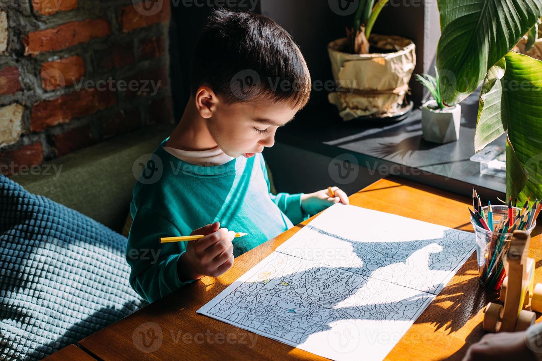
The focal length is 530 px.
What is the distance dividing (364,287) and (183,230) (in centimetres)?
33

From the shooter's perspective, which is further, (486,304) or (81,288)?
(81,288)

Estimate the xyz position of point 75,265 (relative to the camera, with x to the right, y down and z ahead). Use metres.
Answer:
(-0.41, 0.18, 1.12)

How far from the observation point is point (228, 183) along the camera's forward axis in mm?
1016

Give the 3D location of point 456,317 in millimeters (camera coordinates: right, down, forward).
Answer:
(255, 189, 733)

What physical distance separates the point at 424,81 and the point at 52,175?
0.99 meters

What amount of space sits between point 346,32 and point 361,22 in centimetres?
18

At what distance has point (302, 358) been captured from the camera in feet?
2.19

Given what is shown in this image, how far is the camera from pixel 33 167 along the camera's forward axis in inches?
54.1

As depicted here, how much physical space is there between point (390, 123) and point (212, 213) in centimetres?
72

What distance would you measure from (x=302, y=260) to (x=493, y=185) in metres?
0.47

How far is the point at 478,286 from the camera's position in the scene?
0.80 meters

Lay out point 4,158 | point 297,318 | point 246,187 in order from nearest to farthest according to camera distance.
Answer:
point 297,318 < point 246,187 < point 4,158

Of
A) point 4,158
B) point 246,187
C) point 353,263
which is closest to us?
point 353,263

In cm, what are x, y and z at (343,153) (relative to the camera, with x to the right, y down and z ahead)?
(19, -7, 137)

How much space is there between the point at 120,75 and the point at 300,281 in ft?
3.22

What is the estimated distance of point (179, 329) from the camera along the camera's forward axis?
29.1 inches

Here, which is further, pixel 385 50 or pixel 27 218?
pixel 385 50

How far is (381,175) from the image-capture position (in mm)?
1300

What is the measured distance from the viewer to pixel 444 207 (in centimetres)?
106

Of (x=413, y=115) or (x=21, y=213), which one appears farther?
(x=413, y=115)

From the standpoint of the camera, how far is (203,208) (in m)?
0.98

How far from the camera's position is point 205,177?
0.99 m
